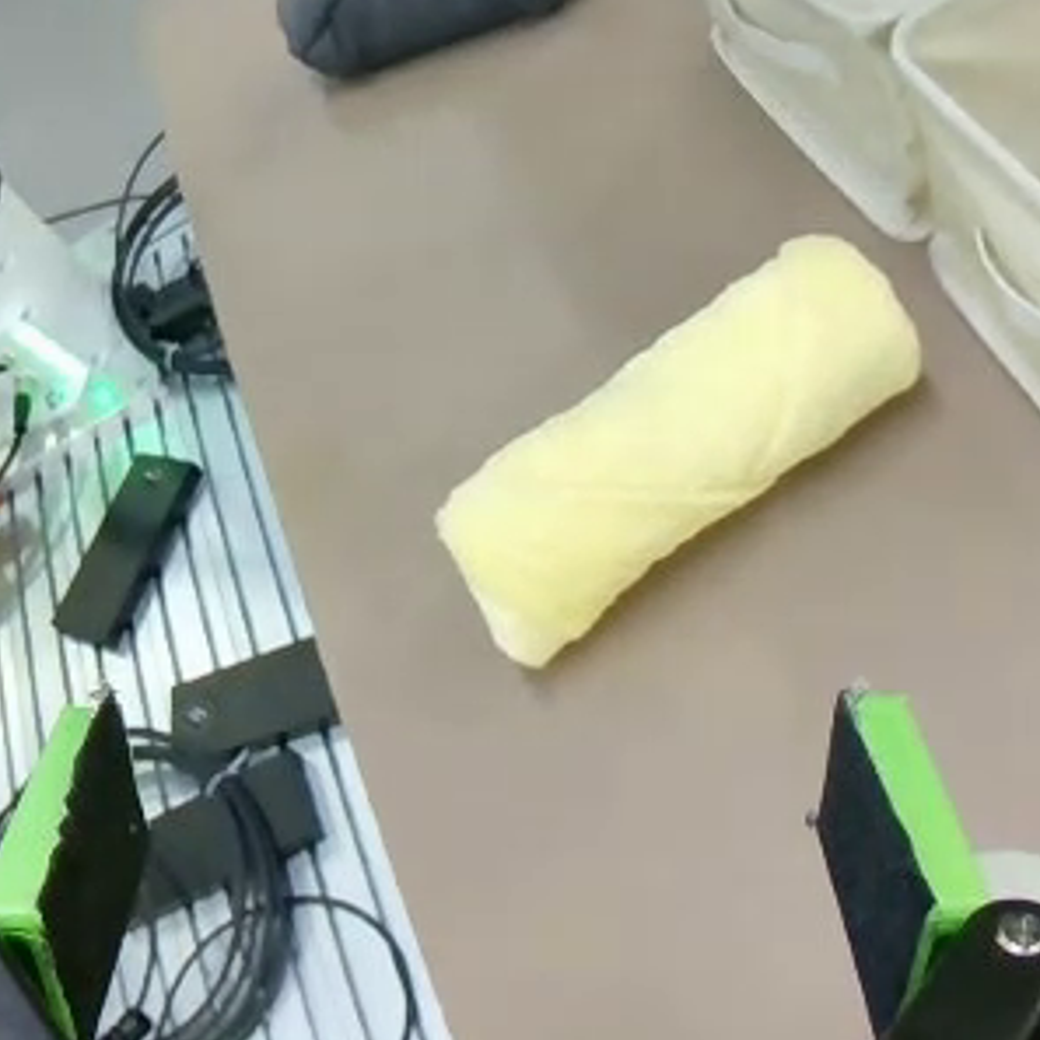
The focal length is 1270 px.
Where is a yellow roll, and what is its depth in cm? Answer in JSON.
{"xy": [681, 446], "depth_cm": 51.8}
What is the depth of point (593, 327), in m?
0.659
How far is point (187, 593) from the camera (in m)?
0.874
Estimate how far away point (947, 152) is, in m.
0.477
